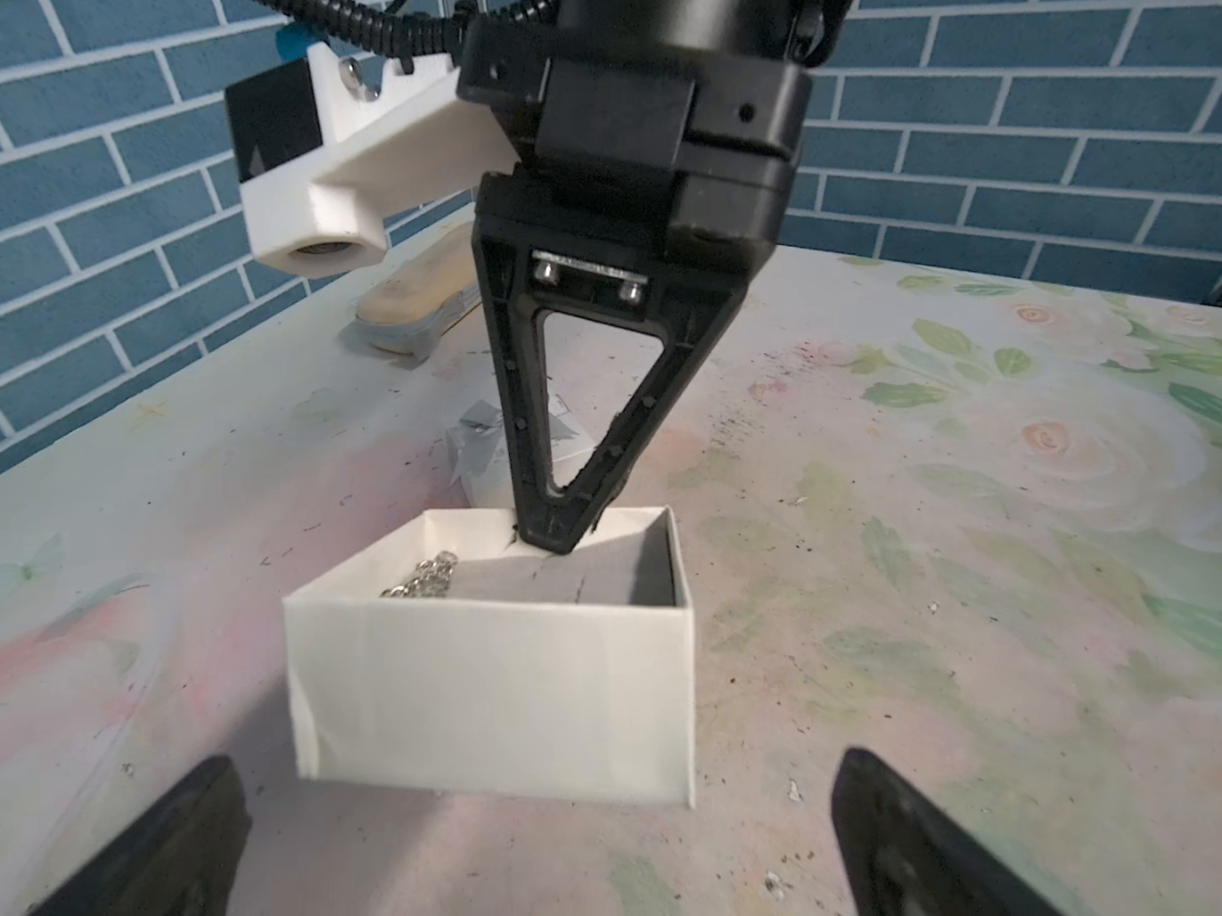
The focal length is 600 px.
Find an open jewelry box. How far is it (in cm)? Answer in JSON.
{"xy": [494, 678], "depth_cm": 9.3}
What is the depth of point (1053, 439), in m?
0.353
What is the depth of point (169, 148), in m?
0.495
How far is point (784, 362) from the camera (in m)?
0.434
